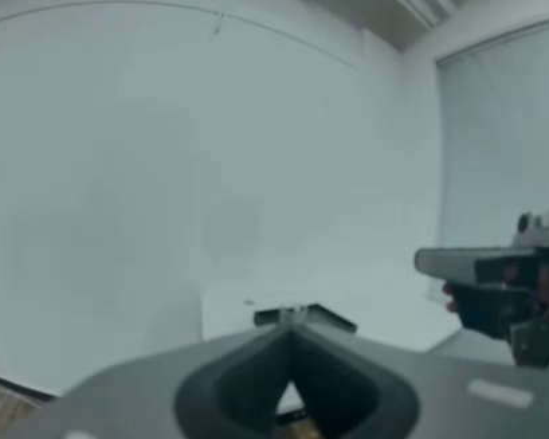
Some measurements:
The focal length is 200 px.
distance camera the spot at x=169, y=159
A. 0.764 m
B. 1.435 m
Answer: A. 0.764 m
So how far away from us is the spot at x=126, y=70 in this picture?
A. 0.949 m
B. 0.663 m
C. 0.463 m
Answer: B. 0.663 m
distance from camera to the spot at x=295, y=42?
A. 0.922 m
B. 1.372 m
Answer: A. 0.922 m
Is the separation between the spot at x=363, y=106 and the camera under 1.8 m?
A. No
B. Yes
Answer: B. Yes
